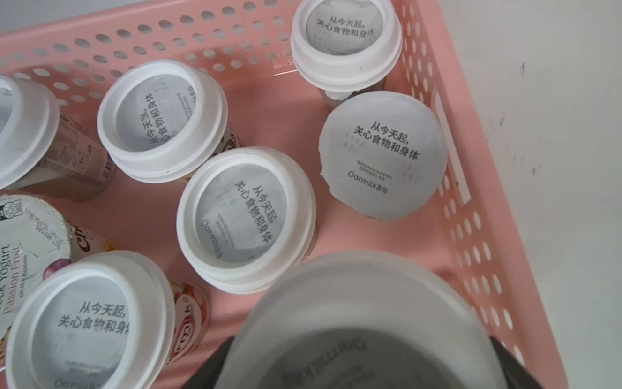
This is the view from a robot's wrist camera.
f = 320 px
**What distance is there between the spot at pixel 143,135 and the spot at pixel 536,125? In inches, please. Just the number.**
11.1

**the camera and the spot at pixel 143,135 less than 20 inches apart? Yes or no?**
Yes.

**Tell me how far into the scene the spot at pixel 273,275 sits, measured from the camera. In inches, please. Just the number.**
6.4

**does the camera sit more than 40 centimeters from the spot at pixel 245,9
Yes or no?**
No.

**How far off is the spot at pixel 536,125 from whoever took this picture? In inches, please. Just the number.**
9.0

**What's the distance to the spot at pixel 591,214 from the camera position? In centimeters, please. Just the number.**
20.4

